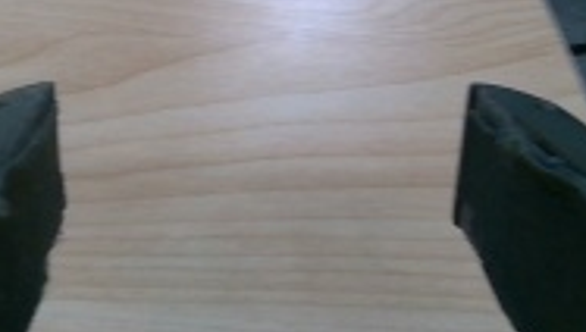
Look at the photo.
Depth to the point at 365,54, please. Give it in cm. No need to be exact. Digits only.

20

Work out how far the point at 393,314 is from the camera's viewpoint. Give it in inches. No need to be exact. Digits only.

6

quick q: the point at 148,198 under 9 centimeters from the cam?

nope

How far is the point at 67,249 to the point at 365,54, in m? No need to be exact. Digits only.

0.10

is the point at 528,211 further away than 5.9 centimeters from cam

yep

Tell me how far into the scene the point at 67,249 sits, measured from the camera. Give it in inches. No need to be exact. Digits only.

6

